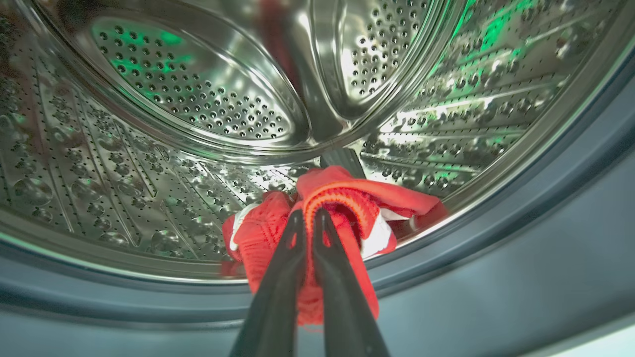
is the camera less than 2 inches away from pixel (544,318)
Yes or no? no
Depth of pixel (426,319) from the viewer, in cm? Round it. 14 centimeters
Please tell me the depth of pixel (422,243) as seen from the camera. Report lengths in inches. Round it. 7 inches
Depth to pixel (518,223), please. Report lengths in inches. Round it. 5 inches
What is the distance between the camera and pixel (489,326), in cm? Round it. 12 centimeters
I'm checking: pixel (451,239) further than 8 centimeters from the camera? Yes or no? yes
